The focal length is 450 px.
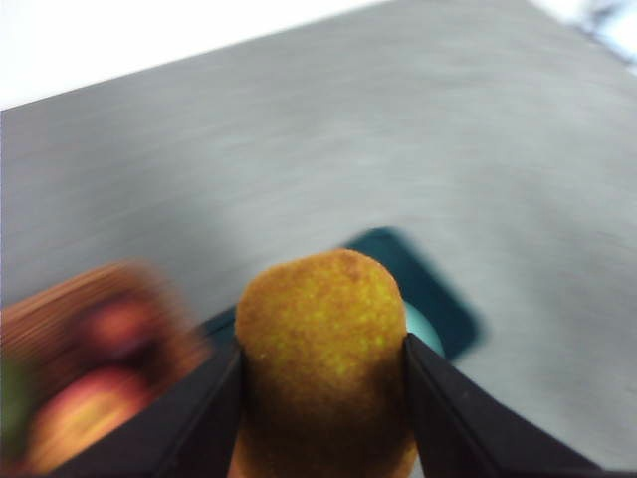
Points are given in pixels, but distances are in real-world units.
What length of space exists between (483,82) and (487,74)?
0.081ft

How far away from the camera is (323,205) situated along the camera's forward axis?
533 mm

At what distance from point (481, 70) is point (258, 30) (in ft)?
1.165

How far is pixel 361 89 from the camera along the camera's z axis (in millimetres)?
656

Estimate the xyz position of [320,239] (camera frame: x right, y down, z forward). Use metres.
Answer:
(-0.006, 0.000, 0.507)

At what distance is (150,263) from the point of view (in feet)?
1.500

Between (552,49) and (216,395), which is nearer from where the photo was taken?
(216,395)

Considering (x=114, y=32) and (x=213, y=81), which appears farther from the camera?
(x=213, y=81)

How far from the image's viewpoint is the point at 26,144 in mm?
512

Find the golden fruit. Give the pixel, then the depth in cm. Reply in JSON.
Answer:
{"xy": [323, 358], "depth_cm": 10.7}

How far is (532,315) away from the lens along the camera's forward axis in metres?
0.496

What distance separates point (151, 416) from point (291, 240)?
0.418m

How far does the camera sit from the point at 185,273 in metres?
0.457

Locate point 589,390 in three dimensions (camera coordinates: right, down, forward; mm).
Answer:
(266, 153, 459)

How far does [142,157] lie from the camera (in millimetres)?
528

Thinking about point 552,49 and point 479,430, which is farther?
point 552,49

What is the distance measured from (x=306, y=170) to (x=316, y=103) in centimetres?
12.4

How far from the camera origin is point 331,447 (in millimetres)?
106
